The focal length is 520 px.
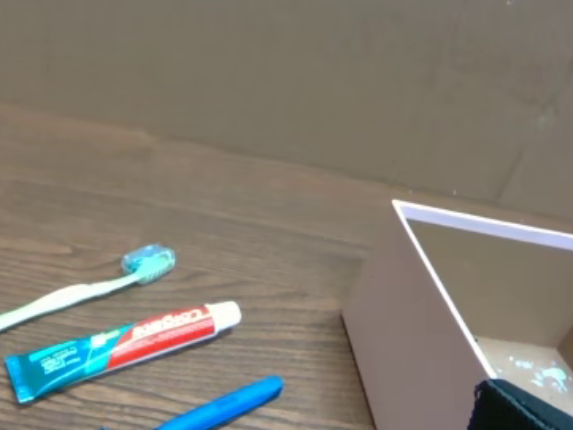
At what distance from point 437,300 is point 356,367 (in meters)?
0.11

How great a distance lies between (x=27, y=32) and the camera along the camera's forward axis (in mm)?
517

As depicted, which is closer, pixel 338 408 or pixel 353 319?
pixel 338 408

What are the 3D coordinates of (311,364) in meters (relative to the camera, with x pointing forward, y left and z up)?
(0.347, -0.016, -0.099)

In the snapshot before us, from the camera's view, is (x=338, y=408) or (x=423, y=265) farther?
(x=338, y=408)

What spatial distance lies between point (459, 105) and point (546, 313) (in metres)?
0.27

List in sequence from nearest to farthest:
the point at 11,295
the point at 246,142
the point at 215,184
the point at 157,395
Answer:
the point at 157,395 < the point at 11,295 < the point at 215,184 < the point at 246,142

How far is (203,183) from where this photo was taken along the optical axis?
0.52m

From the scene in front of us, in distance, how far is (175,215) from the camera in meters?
0.46

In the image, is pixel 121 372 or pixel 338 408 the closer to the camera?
pixel 121 372

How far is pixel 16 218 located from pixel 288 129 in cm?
32.1

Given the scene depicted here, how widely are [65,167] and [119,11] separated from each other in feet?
0.57

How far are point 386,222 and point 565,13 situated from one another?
0.37m

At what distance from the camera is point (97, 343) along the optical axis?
287 mm

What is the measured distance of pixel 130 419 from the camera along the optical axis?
0.27m

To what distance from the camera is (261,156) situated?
617mm

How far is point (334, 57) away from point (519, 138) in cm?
24.3

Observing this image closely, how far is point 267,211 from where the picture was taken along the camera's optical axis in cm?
50.8

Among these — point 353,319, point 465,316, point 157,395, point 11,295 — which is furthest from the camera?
point 465,316

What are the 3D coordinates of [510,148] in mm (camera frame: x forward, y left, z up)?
(639, -259, 78)

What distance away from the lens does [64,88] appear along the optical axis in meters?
0.55

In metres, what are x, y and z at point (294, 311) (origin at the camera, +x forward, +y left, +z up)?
(0.388, -0.005, -0.072)

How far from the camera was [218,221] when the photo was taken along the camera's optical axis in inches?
18.40
